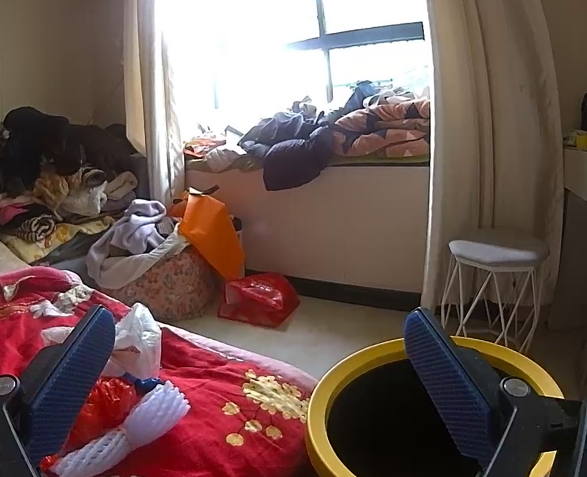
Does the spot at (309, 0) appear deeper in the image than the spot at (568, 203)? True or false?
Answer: True
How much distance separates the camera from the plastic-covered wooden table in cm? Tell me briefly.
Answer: I can't answer that: there isn't a plastic-covered wooden table in the photo.
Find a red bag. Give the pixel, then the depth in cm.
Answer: (105, 399), 26.4 cm
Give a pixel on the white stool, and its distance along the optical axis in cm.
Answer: (496, 259), 90.7 cm
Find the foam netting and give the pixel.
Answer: (129, 428)
